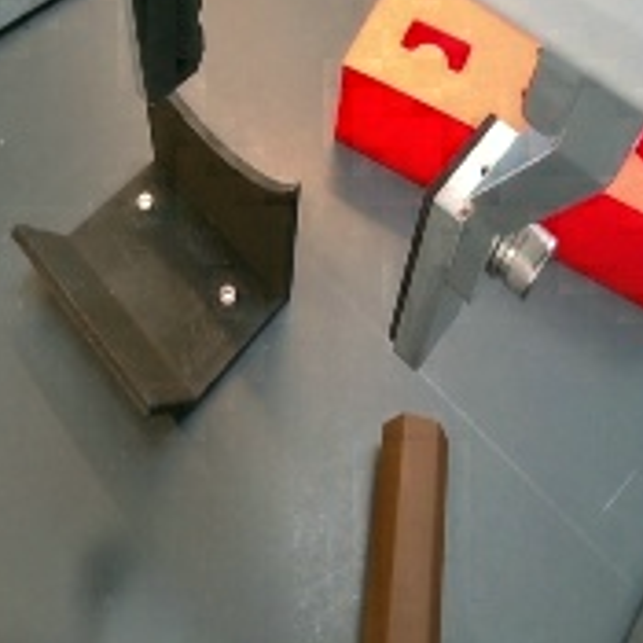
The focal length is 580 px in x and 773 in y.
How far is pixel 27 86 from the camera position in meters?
0.396

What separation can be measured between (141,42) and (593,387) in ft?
0.941

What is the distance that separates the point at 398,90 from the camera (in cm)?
35.7

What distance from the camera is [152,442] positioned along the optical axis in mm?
297

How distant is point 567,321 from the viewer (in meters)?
0.359

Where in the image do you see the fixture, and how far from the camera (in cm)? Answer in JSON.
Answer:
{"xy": [163, 284], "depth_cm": 32.9}

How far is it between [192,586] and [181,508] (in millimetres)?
29

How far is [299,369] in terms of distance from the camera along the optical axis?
0.325 meters

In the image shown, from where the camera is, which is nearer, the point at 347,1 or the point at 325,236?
the point at 325,236

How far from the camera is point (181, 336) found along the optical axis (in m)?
0.317

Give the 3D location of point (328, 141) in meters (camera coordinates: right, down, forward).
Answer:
(0.005, -0.095, 0.403)

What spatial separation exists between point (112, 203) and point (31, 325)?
0.076 meters

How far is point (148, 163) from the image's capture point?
1.208 feet

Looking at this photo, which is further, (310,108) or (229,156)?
(310,108)

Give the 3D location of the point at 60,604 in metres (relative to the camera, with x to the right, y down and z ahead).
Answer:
(-0.122, 0.100, 0.259)

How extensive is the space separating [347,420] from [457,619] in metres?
0.089

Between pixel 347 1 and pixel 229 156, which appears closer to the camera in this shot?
pixel 229 156

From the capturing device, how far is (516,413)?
1.080ft
